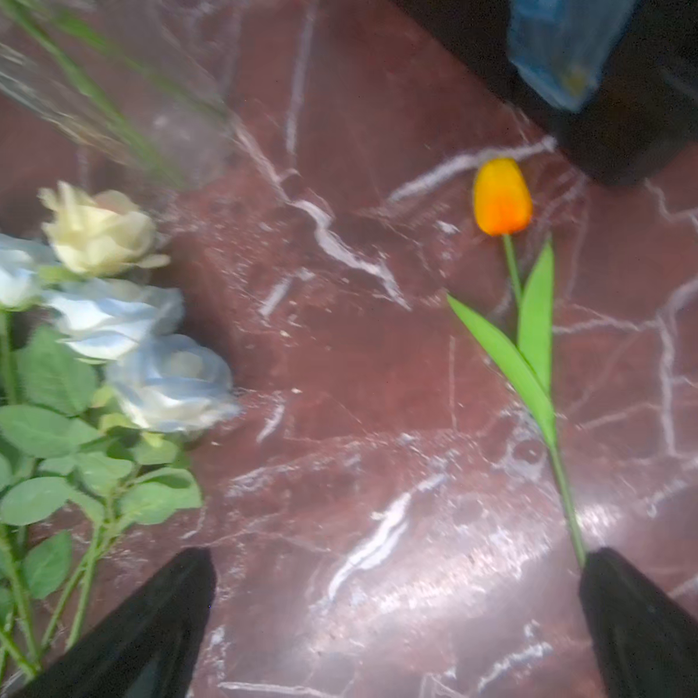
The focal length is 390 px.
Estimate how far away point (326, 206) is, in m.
0.291
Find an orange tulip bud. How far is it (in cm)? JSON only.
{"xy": [502, 199], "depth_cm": 24.2}
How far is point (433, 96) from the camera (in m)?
0.281
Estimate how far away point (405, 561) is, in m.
0.274
